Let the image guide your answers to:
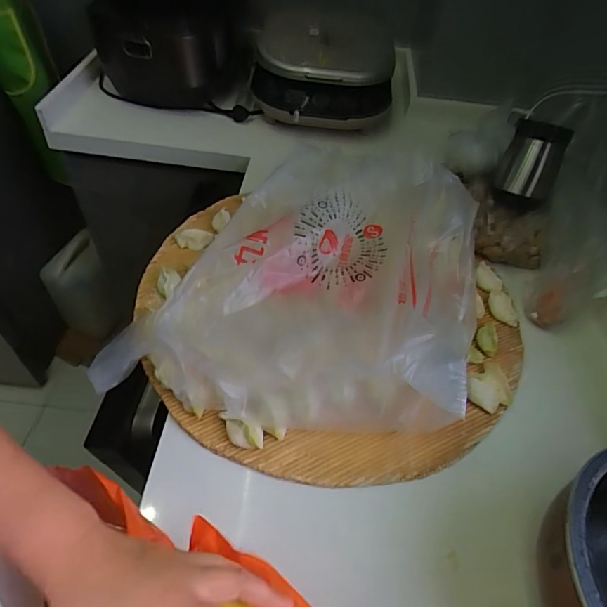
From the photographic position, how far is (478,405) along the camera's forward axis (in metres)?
0.547

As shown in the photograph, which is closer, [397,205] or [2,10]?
[397,205]

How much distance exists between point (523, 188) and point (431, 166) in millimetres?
193

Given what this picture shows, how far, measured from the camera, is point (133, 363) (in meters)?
0.532

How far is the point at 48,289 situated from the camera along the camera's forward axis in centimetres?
141.1

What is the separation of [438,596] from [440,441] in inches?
6.08

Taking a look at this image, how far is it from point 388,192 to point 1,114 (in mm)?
1066

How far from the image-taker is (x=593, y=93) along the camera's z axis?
2.418 feet

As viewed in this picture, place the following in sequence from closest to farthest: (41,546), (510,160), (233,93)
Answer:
(41,546), (510,160), (233,93)

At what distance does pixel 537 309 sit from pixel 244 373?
450 millimetres

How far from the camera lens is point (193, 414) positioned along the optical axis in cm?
51.2

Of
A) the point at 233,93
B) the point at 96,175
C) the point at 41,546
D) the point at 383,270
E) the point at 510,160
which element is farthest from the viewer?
the point at 96,175

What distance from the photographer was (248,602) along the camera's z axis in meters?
0.305

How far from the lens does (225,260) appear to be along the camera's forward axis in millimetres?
520

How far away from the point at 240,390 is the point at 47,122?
75.9cm

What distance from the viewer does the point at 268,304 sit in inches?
20.50

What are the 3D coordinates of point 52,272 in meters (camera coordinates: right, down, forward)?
(-0.770, -0.094, 1.373)

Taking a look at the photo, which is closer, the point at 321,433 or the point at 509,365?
the point at 321,433

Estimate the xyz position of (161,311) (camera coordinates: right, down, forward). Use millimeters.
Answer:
(-156, 9, 495)

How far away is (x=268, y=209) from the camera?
25.73 inches

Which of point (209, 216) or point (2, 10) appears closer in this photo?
point (209, 216)

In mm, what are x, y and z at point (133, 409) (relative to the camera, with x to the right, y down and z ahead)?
(-237, 147, 624)

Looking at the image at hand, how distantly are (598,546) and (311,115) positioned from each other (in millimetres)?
856
